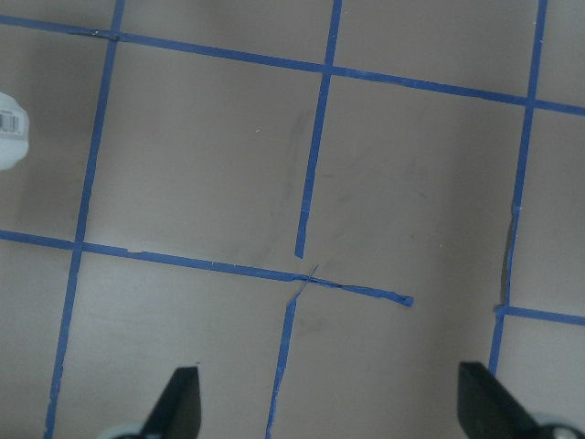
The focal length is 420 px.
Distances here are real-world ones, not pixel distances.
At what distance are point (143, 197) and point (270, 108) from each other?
174 mm

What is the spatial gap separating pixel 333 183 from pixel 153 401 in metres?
0.320

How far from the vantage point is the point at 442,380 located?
19.01 inches

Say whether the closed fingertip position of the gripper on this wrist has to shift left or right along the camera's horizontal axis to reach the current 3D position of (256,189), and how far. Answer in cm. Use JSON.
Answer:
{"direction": "left", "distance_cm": 5.8}

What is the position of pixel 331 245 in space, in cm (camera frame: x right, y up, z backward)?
(3.8, -3.3, -48.1)

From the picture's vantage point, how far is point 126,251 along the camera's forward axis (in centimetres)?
47.3

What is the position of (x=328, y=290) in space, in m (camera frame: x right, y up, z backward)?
(0.035, -0.084, -0.480)

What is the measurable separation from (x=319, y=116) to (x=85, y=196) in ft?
0.911

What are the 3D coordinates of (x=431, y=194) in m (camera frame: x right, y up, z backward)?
(0.153, 0.026, -0.484)

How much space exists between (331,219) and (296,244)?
0.161 ft

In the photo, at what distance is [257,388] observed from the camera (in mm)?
478

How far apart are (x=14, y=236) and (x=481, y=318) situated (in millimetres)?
535

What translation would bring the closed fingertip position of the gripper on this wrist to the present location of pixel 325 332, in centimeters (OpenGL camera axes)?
(2.1, -7.1, -32.0)

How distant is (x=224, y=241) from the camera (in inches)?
18.80

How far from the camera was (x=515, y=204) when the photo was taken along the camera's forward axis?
48.7 cm

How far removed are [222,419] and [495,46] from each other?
0.530 m

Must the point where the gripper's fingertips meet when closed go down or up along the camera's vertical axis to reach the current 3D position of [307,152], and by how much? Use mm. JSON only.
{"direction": "up", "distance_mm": 133}

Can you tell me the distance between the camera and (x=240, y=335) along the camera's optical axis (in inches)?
18.79

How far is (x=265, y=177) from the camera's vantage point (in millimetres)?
479

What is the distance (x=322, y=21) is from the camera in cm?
48.2

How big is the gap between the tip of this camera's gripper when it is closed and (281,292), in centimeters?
32.2

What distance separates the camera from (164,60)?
47.6cm
